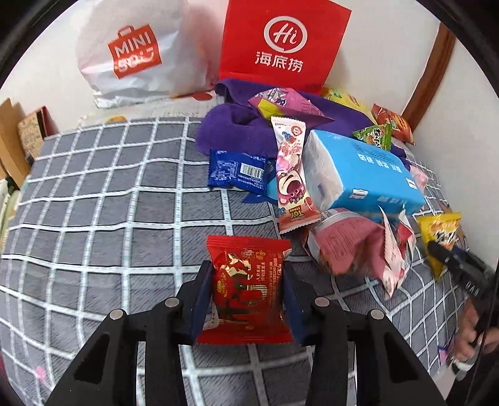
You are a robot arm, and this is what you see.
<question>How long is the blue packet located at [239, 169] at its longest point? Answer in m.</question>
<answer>About 0.057 m.</answer>
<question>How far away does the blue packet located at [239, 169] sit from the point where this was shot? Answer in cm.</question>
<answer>Looks like 17.9 cm.</answer>
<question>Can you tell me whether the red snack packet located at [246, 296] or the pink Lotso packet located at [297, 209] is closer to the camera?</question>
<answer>That's the red snack packet.</answer>
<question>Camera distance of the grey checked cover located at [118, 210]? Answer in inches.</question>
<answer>The depth is 5.8 in.</answer>
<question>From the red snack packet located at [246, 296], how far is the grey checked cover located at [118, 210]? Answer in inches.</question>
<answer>Around 5.3 in.</answer>
